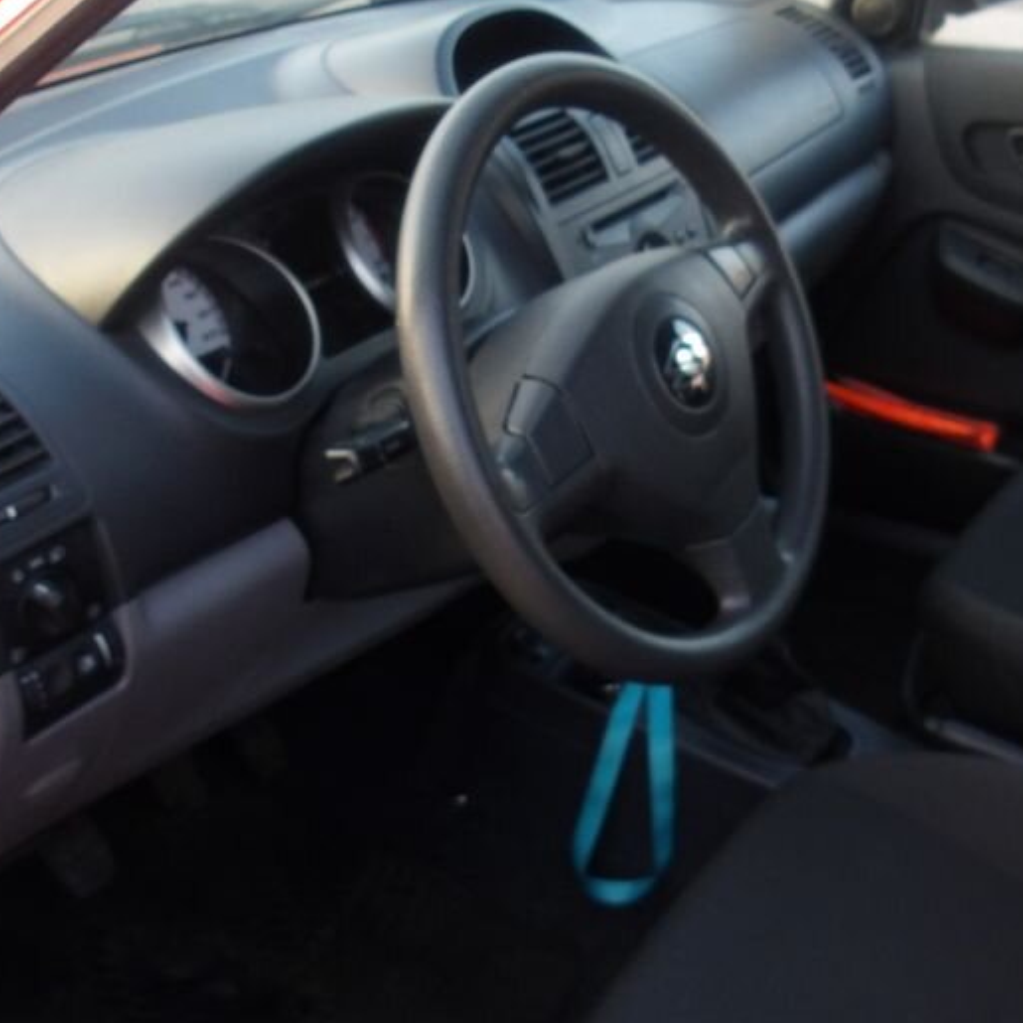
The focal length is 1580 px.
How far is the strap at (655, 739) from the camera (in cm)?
126.5
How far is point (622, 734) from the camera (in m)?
1.250
